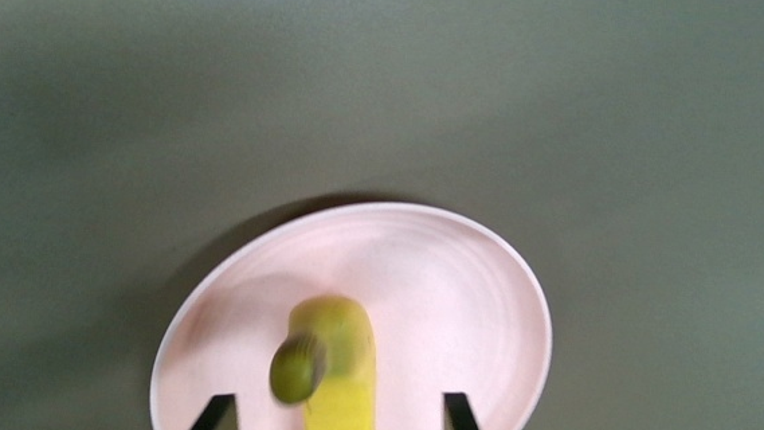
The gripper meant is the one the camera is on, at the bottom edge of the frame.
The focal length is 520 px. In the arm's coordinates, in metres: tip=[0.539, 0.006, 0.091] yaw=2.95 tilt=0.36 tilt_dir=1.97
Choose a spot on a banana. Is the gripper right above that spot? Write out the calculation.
Banana: pixel (324, 366)
Where the gripper would land: (322, 341)
Error right in the picture ≈ -0.003 m
Error up in the picture ≈ 0.008 m (measured parallel to the ground, though from here the point appears below the landing spot)
Picture right, in the arm's axes = (cos(yaw), sin(yaw)) = (cos(2.95), sin(2.95)) = (-0.982, 0.190)
Picture up, in the arm's axes = (-sin(yaw), cos(yaw)) = (-0.190, -0.982)
Move = error right · picture right + error up · picture up = -0.003 · (-0.982, 0.190) + 0.008 · (-0.190, -0.982) = (0.001, -0.008) m
Goal = tip + move = (0.539, 0.006) + (0.001, -0.008) = (0.540, -0.002) m
Length of the move = √(0.001² + (-0.008)²) = 0.008 m
Lined up (within 0.02 m)? 0.008 < 0.02, so yes
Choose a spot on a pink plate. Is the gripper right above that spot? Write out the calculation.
Pink plate: pixel (453, 298)
Where the gripper would land: (322, 341)
Error right in the picture ≈ 0.069 m
Error up in the picture ≈ -0.016 m (measured parallel to the ground, though from here the point appears above the landing spot)
Picture right, in the arm's axes = (cos(yaw), sin(yaw)) = (cos(2.95), sin(2.95)) = (-0.982, 0.190)
Picture up, in the arm's axes = (-sin(yaw), cos(yaw)) = (-0.190, -0.982)
Move = error right · picture right + error up · picture up = 0.069 · (-0.982, 0.190) + (-0.016) · (-0.190, -0.982) = (-0.065, 0.029) m
Goal = tip + move = (0.539, 0.006) + (-0.065, 0.029) = (0.474, 0.035) m
Length of the move = √((-0.065)² + 0.029²) = 0.071 m
Lined up (within 0.02 m)? 0.071 ≥ 0.02, so no
